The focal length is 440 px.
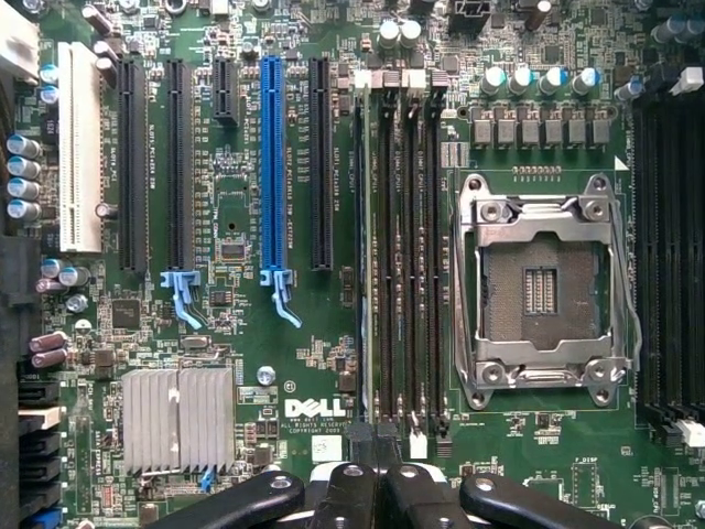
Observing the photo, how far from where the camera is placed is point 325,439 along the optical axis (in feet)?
0.634

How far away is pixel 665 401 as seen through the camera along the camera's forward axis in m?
0.190

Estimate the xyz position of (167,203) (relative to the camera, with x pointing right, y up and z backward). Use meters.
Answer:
(-0.081, 0.029, -0.191)

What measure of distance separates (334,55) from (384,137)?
44mm

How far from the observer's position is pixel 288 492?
3.31 inches

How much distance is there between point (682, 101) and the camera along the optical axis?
187 millimetres

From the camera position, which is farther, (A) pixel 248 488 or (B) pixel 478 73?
(B) pixel 478 73

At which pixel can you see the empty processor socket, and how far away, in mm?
[546,289], 193 mm

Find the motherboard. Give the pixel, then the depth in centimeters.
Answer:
(321, 364), 19.3 centimeters

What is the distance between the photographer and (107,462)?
19.2 cm

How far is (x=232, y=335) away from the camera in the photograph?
19.3 cm

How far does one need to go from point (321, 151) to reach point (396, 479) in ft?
0.450

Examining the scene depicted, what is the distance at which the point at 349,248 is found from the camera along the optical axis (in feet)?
0.636

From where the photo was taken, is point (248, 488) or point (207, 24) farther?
point (207, 24)

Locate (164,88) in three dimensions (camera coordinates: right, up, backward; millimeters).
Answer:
(-84, 81, -193)

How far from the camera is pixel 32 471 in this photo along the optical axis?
18.4 centimetres

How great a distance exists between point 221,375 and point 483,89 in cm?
17.0

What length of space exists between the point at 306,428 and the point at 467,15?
19.3 centimetres
